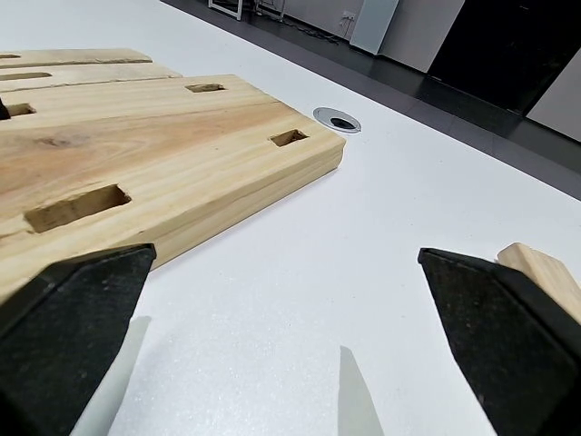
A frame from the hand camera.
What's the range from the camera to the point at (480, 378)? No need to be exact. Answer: about 0.07 meters
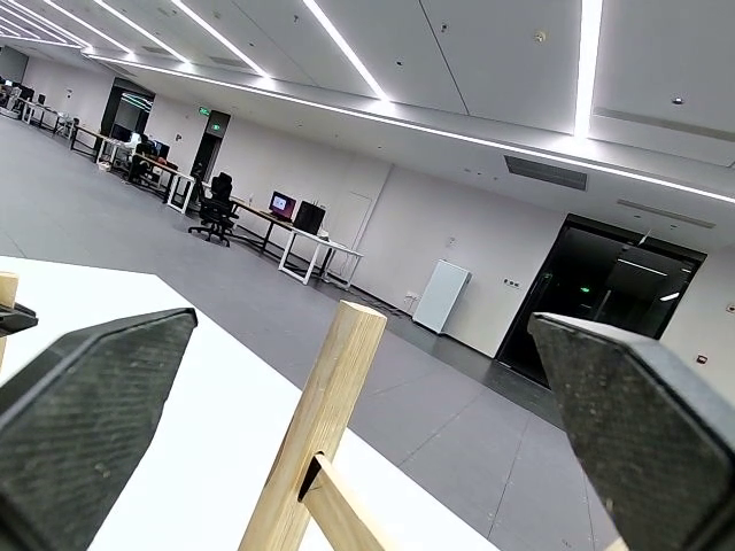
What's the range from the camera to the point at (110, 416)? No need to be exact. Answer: about 0.06 meters
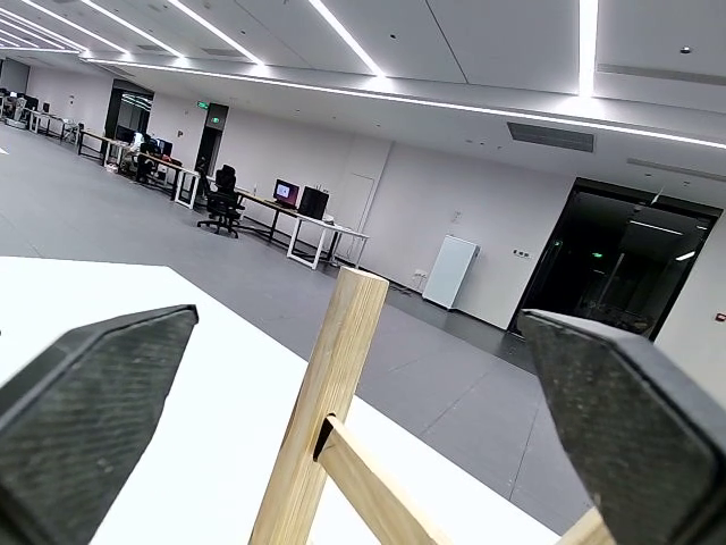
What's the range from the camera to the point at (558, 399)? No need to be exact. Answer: about 0.08 meters
